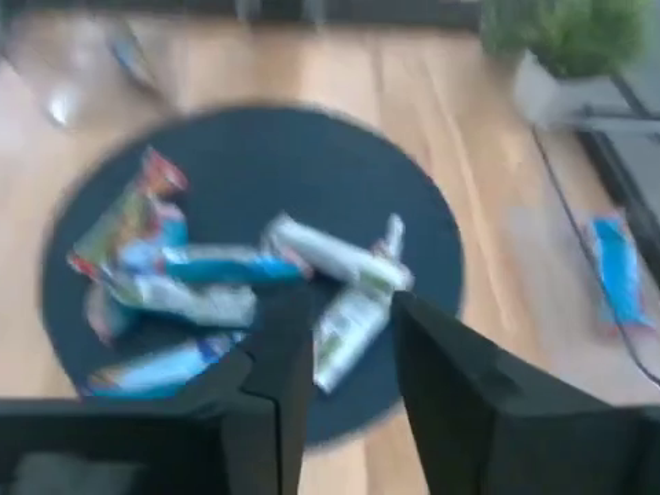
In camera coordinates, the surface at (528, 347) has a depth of 378 mm.
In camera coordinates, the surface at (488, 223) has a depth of 454 mm.
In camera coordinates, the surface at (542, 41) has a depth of 484 mm.
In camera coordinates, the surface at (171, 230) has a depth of 379 mm.
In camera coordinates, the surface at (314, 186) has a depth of 455 mm.
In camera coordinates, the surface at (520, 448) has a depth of 56 mm.
